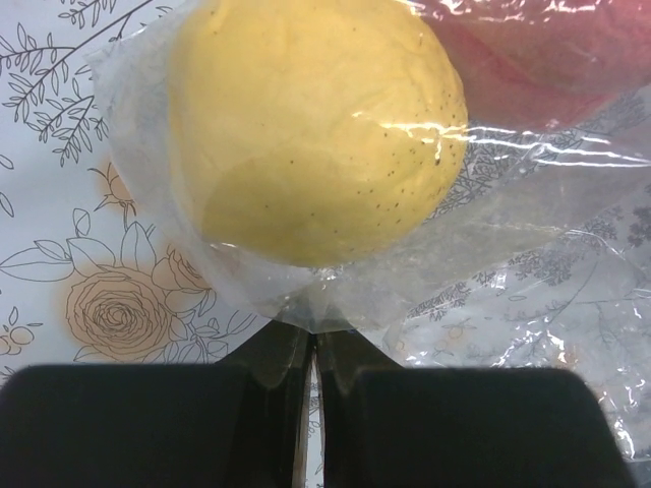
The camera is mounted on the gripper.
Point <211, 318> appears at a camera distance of 0.165 metres.
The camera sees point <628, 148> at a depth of 0.167 metres.
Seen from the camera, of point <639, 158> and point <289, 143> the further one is point <639, 158>.
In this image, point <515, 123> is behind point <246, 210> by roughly 0.054 metres.
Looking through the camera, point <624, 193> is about 0.175 metres away.
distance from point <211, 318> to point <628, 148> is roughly 0.189 metres
